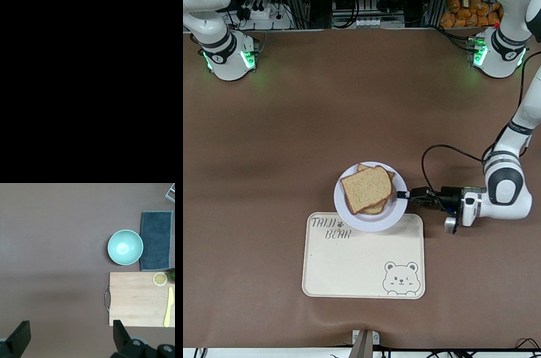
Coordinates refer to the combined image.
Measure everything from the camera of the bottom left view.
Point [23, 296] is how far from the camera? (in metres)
It's about 0.626 metres away.
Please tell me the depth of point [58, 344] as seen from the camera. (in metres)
Depth: 0.645 metres.
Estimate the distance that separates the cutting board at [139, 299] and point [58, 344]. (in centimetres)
Around 41.6 centimetres, point to point.
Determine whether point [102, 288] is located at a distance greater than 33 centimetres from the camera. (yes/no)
yes
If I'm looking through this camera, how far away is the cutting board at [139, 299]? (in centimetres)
The camera is 60.4 centimetres from the cutting board at [139, 299].
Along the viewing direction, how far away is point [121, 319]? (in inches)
24.2 inches or so.
